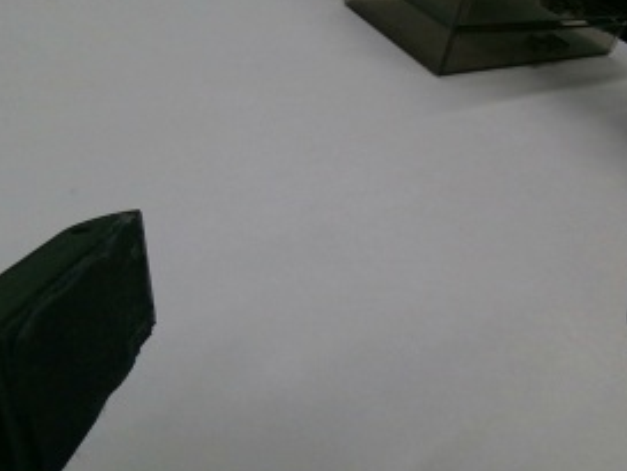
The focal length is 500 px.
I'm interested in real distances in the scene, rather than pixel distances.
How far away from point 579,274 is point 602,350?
0.04 metres

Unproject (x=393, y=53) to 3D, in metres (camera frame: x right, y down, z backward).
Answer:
(0.062, -0.139, -0.374)

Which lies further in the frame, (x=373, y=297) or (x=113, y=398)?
(x=373, y=297)

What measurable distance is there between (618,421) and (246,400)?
0.13 metres

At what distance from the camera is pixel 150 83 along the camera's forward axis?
287mm

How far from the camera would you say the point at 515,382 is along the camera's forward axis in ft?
0.59

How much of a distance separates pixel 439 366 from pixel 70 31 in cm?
29.4

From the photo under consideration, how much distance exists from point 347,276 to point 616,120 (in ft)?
0.93

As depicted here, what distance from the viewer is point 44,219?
20.4 centimetres

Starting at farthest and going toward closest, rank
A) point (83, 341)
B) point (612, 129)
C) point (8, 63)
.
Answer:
point (612, 129)
point (8, 63)
point (83, 341)

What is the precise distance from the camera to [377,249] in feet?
0.72

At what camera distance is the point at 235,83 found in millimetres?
303

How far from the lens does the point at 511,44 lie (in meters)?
0.37

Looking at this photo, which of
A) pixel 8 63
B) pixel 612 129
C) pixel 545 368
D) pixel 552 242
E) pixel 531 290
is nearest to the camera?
pixel 545 368

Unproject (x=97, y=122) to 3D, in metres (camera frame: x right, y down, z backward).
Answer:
(-0.105, -0.056, -0.254)

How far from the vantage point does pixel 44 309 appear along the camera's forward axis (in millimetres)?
66

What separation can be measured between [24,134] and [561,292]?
25.5 centimetres

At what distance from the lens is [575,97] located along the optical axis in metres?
0.37

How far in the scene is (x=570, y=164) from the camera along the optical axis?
29.9 centimetres

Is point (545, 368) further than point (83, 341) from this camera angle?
Yes

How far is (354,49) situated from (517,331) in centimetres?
25.0

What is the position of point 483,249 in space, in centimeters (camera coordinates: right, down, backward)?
(8.1, 0.6, -23.0)
